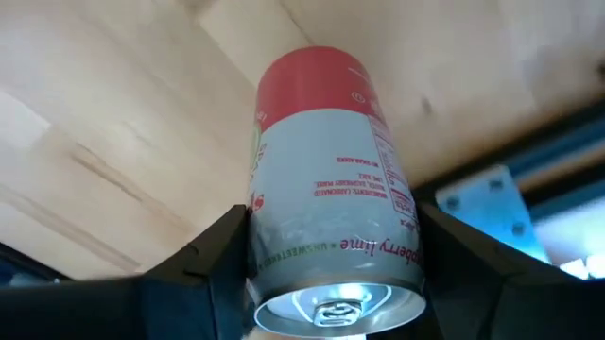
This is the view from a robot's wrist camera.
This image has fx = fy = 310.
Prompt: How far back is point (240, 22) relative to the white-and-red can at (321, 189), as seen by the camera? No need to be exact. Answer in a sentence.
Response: Point (240, 22) sits 9cm further back.

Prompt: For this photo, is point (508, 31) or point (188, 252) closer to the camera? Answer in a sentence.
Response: Point (188, 252) is closer to the camera.

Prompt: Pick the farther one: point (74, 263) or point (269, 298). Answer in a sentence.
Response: Point (74, 263), it's more distant.

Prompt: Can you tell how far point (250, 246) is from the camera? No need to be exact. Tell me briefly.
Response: Somewhere near 9cm.

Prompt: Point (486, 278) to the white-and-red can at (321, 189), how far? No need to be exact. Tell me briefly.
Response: Close to 4cm.

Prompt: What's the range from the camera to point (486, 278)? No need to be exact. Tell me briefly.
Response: About 7cm from the camera.

